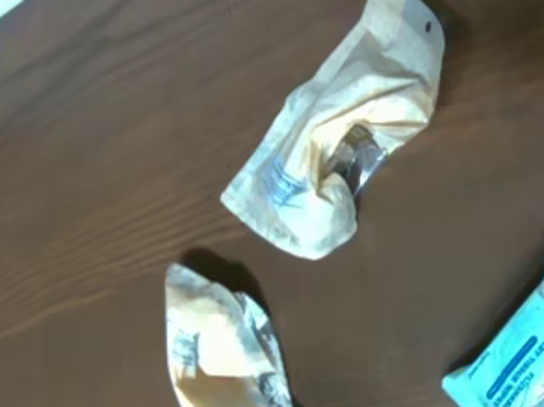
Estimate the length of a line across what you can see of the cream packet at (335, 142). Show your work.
Physical size ≈ 20.6 cm
Opposite edges: (269, 241), (427, 7)
Size in the image = √((427 - 269)² + (241 - 7)²) = 282 px
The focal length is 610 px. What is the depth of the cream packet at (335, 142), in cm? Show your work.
Distance = focal length × physical size / size in the image = 610 × 20.6 / 282 = 44.6 cm
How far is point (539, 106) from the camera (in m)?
0.417
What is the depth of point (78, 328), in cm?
58.3
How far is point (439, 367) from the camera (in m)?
0.431
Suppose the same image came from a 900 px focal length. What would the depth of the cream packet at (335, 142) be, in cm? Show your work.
Distance = focal length × physical size / size in the image = 900 × 20.6 / 282 = 65.7 cm
